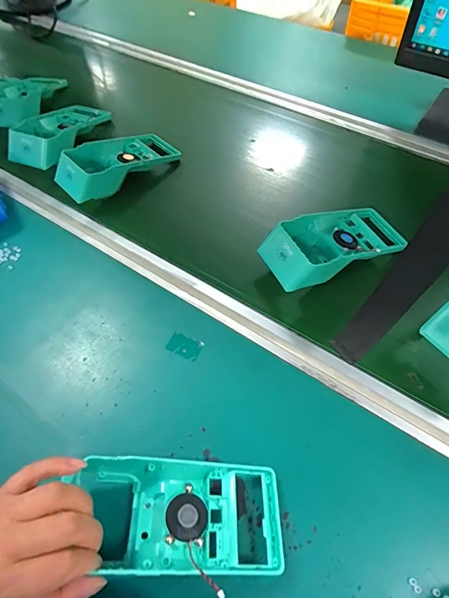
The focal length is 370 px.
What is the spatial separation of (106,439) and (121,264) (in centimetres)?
22.9

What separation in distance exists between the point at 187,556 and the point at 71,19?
1.328 m

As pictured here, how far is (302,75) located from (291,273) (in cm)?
185.9

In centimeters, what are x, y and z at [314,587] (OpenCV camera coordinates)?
(7.3, 23.4, 30.0)

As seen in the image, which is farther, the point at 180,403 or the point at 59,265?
the point at 59,265

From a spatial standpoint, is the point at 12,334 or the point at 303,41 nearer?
the point at 12,334

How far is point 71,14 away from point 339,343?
4.049ft

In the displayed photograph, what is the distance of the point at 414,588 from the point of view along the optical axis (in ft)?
0.974

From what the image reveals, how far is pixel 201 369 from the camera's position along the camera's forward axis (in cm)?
40.6

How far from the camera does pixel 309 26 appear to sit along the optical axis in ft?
5.587

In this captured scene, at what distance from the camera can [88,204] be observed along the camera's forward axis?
547 millimetres

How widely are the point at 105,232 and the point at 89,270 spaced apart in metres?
0.066

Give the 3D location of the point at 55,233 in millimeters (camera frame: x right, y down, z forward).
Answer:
(-239, -93, 523)

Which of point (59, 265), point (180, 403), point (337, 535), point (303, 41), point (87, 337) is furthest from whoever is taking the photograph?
point (303, 41)

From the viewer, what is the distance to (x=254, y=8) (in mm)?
1628

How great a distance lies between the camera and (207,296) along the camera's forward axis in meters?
0.465

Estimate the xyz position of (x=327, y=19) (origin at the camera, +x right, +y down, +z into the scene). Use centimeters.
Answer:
(46.8, -126.4, 167.2)

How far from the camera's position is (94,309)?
45.5cm

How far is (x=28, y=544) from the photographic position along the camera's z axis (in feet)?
0.782

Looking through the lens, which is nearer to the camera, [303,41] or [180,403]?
[180,403]

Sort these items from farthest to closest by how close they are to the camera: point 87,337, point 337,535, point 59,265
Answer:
point 59,265
point 87,337
point 337,535

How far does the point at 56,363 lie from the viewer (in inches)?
16.37

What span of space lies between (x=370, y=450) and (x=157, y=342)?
249 millimetres
